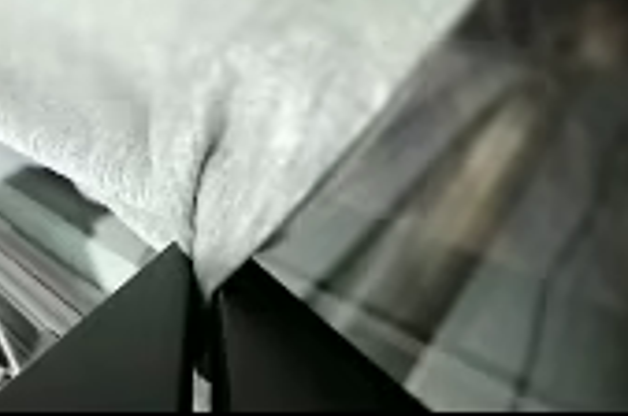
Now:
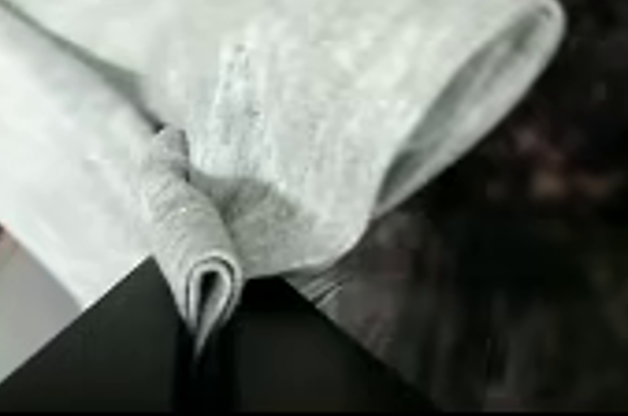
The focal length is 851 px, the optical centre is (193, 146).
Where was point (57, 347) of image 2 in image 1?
on the gripper
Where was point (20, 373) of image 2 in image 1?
on the gripper
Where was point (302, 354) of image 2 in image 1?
on the gripper
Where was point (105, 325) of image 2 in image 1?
on the gripper
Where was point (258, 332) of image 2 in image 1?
on the gripper
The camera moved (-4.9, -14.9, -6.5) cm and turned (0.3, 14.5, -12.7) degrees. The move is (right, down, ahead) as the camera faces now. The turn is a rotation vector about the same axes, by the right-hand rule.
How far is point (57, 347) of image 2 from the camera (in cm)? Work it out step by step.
Match in image 1: it moves with the camera, so can't triangulate
Estimated depth ≈ 13.9 cm
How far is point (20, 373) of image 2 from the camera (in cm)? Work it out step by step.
Match in image 1: it moves with the camera, so can't triangulate
Estimated depth ≈ 13.0 cm
